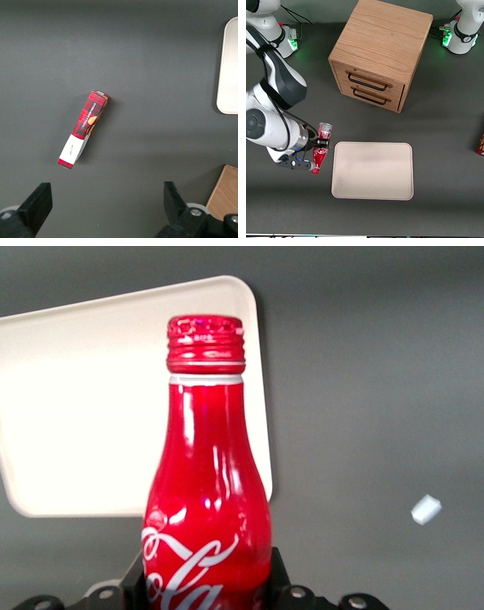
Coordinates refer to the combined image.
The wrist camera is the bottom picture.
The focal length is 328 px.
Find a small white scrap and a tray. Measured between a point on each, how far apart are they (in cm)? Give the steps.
Small white scrap: pixel (427, 510), depth ~ 35.8 cm
Tray: pixel (79, 408), depth ~ 41.6 cm
Offset in the image plane ~ 42.6 cm
Depth offset = 41.6 - 35.8 = 5.8 cm
Distance = sqrt(offset in the image plane**2 + depth offset**2) = sqrt(42.6**2 + 5.8**2) = 43.0 cm
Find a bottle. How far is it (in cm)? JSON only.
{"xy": [207, 501], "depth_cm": 10.4}
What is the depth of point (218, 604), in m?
0.109
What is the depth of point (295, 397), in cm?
36.1
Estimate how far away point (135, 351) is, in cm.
38.5
